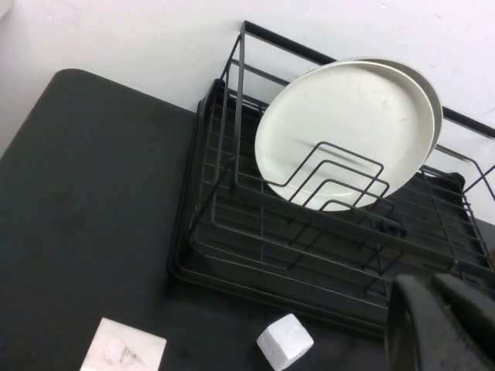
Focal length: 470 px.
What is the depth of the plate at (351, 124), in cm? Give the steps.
True size ≈ 20.2 cm
Opposite edges: (263, 176), (426, 95)
Apparent size = sqrt((426 - 263)^2 + (176 - 95)^2) = 182 px
Depth = focal length * true size / apparent size = 470 * 20.2 / 182 = 52.2 cm
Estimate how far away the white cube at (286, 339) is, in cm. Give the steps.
True size ≈ 4.4 cm
Opposite edges: (265, 355), (303, 327)
Apparent size = sqrt((303 - 265)^2 + (355 - 327)^2) = 47 px
Depth = focal length * true size / apparent size = 470 * 4.4 / 47 = 44.0 cm
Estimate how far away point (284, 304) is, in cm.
47.9
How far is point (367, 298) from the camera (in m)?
0.521
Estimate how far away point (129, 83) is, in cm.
71.1
